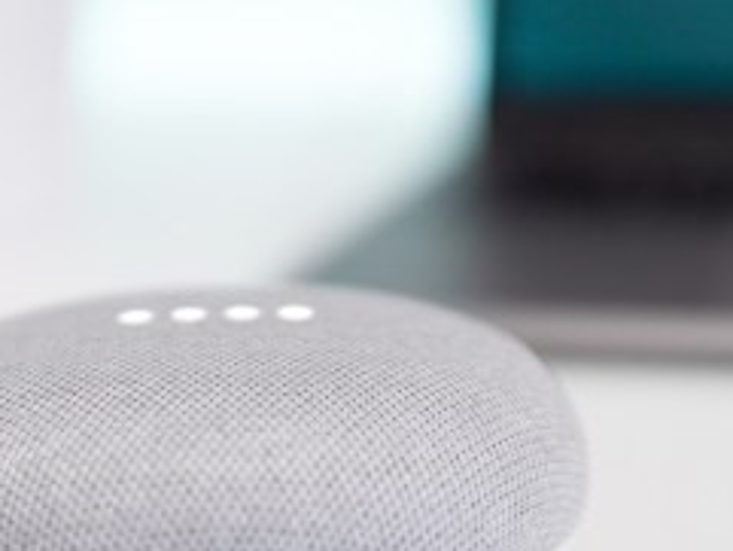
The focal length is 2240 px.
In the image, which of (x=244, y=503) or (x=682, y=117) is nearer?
(x=244, y=503)

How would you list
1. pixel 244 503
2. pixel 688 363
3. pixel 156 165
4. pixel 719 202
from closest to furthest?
1. pixel 244 503
2. pixel 688 363
3. pixel 719 202
4. pixel 156 165

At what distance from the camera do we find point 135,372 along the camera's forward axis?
0.36 metres

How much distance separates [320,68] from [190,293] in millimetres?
602

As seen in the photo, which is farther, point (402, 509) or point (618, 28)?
point (618, 28)

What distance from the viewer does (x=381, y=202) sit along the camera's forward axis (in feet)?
2.45

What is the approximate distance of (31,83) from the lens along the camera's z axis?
0.74 m

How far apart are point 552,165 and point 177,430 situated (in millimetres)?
435

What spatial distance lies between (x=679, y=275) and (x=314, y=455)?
10.9 inches

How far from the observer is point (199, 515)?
1.10 feet

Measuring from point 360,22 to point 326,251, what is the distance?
1.20 feet

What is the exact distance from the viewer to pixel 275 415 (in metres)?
0.35

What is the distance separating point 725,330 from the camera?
0.55m

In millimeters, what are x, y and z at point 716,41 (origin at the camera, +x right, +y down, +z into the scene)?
(120, -80, 776)

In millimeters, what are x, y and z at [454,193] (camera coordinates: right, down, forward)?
(29, -27, 730)

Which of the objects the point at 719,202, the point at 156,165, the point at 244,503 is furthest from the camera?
the point at 156,165

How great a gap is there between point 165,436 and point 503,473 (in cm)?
5

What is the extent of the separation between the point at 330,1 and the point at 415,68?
0.05 metres

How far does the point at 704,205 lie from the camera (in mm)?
705

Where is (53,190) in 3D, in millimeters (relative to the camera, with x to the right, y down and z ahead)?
(-106, -29, 757)

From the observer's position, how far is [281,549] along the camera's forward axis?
1.10 feet

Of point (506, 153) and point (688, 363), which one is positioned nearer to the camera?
point (688, 363)

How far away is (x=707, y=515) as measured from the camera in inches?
17.7
